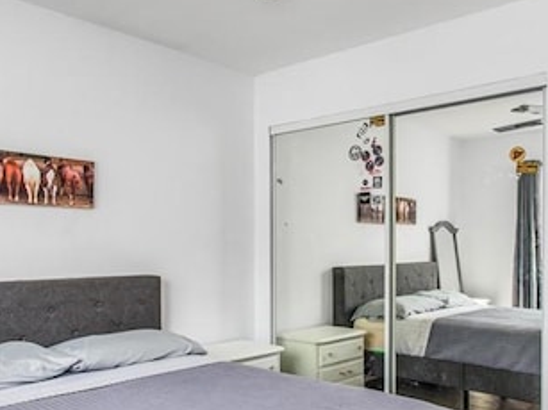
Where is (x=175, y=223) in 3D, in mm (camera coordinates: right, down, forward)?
(-636, 130, 3711)

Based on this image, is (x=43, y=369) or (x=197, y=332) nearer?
(x=43, y=369)

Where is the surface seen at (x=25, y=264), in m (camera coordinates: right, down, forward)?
(-1.30, 0.32, 2.98)

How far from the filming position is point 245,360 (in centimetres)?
338

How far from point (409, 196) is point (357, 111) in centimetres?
65

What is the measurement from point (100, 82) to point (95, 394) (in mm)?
1880

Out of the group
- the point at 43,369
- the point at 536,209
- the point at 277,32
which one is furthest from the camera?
the point at 277,32

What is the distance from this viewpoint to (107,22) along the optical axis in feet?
11.0

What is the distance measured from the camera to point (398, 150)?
354 centimetres

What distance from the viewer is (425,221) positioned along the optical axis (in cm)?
343

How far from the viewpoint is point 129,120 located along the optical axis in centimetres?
352

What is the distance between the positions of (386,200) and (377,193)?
4.3 inches

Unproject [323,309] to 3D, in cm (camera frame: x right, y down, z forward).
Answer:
(35, 74, 397)

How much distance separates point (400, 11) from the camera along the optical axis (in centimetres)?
316

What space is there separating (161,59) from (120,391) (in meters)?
2.21

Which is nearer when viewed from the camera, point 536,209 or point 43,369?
point 43,369

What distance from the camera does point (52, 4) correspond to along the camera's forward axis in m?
3.11

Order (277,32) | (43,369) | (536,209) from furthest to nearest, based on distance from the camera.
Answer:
(277,32) → (536,209) → (43,369)

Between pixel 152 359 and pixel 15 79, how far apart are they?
1603mm

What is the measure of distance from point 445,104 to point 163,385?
2.16 meters

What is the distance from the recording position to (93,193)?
3285 millimetres

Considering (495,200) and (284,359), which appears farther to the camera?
(284,359)

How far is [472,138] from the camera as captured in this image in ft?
10.7
